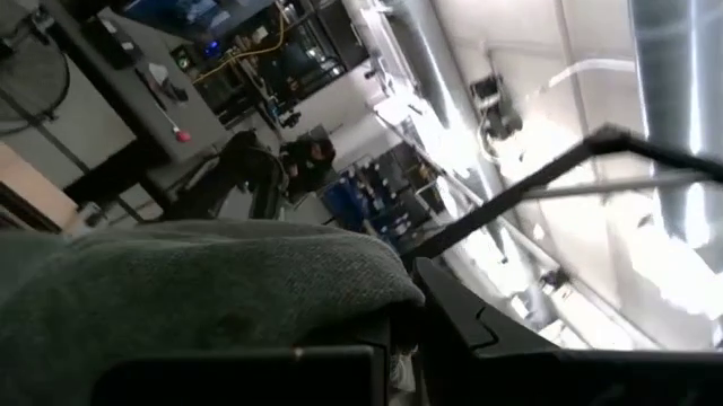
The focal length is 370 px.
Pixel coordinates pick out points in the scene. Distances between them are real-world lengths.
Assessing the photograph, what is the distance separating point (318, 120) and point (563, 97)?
3.00m

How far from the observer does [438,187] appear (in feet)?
17.29

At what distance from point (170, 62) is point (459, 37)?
11.312ft

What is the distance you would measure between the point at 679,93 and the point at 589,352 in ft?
7.12

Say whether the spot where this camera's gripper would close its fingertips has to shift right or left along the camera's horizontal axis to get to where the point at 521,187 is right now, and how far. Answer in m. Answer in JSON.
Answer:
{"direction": "right", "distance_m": 0.332}

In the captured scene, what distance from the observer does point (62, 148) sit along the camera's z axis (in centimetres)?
205.0

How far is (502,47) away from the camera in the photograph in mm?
3375

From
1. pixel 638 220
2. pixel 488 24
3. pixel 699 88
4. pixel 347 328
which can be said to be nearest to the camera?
pixel 347 328

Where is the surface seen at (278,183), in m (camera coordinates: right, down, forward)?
(-0.146, -0.040, 0.623)

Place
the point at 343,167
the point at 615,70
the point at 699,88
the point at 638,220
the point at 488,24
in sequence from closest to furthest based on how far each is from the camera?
1. the point at 699,88
2. the point at 615,70
3. the point at 638,220
4. the point at 488,24
5. the point at 343,167

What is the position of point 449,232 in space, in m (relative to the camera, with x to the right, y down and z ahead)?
(0.186, 0.058, 0.806)

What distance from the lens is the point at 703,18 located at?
1.41 metres

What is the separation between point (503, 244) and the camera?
16.306ft

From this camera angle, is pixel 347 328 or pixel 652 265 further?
pixel 652 265

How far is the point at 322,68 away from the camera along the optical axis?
464.0cm

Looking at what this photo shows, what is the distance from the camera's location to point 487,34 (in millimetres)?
3458

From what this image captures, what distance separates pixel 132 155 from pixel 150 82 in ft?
0.83

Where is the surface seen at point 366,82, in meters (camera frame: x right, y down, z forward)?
(0.031, -1.681, 4.952)

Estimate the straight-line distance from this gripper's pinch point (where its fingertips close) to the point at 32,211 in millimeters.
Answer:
798

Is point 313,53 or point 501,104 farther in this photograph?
point 313,53

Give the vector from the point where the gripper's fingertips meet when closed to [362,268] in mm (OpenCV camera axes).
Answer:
(-11, -5, -30)

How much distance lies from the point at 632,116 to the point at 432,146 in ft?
9.53

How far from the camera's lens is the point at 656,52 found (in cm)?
154.7

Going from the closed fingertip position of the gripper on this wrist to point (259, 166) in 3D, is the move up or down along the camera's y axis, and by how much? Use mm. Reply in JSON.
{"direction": "up", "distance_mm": 89}

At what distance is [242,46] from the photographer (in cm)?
359.0

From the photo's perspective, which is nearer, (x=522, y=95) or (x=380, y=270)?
(x=380, y=270)

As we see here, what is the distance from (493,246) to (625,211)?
2335mm
